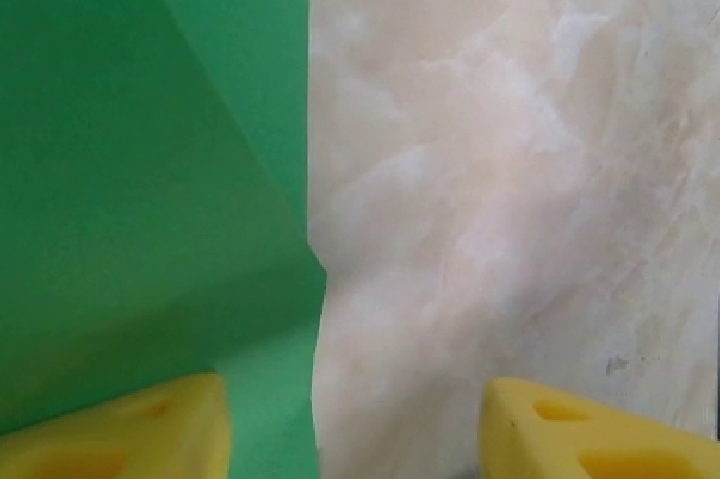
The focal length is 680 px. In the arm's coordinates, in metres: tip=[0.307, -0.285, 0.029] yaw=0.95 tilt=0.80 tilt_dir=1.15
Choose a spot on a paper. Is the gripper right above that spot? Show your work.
Paper: pixel (59, 111)
Where the gripper would land: (295, 369)
Offset right in the image ≈ -0.031 m
Offset up in the image ≈ 0.045 m
Image right, in the arm's axes = (cos(yaw), sin(yaw)) = (cos(0.95), sin(0.95)) = (0.582, 0.813)
Image up, in the arm's axes = (-sin(yaw), cos(yaw)) = (-0.813, 0.582)
Move = offset right * image right + offset up * image up = -0.031 * (0.582, 0.813) + 0.045 * (-0.813, 0.582) = (-0.055, 0.001) m
Goal = tip + move = (0.307, -0.285) + (-0.055, 0.001) = (0.252, -0.284) m
Distance to move = sqrt((-0.055)^2 + 0.001^2) = 0.055 m
Lined up (within 0.02 m)? 0.055 >= 0.02, so no
